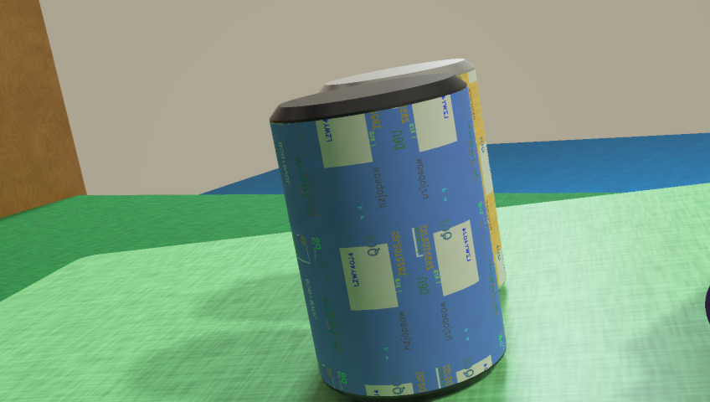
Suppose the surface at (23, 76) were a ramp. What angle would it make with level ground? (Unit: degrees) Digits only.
90

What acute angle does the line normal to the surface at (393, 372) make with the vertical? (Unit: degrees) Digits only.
90

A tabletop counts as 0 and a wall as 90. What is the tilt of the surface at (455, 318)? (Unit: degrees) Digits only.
90

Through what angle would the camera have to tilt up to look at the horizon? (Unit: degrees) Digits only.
11

